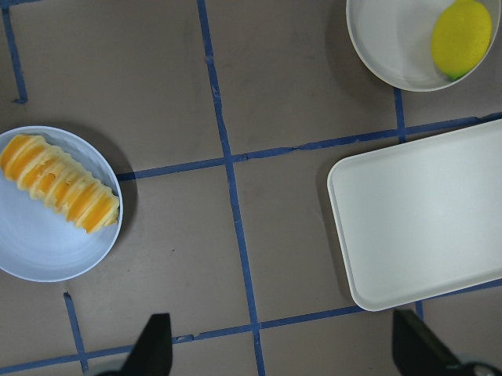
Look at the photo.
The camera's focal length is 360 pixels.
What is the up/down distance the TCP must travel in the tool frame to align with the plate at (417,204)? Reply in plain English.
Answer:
A correction of 0.4 centimetres up.
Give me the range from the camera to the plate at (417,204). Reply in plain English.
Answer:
It's 50.6 centimetres away.
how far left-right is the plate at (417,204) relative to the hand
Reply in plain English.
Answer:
It's 21.7 centimetres right.
